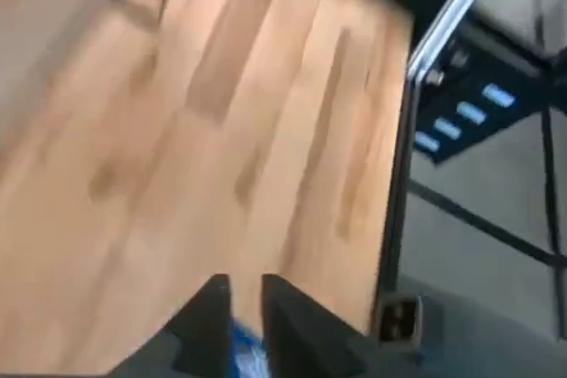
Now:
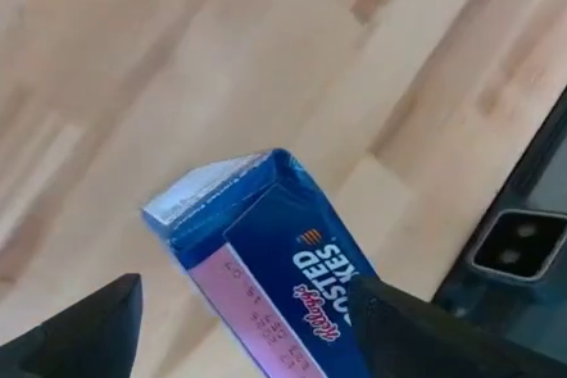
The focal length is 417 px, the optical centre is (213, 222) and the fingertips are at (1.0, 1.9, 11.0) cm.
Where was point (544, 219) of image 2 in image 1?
[405, 302]
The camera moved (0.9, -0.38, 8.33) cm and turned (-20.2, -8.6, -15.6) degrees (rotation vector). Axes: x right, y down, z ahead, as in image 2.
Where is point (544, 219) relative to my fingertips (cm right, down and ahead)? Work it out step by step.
Same point in image 1: (405, 302)
Lens distortion: small
Corrected for the turn = (405, 302) rotated by (20.2, 8.6, 15.6) degrees = (469, 216)
Parallax in x = 469 - 544 = -75 px
Pixels from centre = 469 - 213 = 256 px
Depth = (focal length × move right - pixels from centre × move ahead) / parallax = (417 × 0.9 - 256 × 8.33) / (-75) = (375.3 - 2132.48) / (-75) = -1757.18 / (-75) = 23.4 cm
Right of the camera ≈ 18.8 cm
Down from the camera ≈ -0.2 cm
Offset = (right, down, depth) - fingertips = (18.8, -0.2, 23.4) - (1.0, 1.9, 11.0) = (17.8, -2.1, 12.4) cm
Is that point where the fingertips would close? no
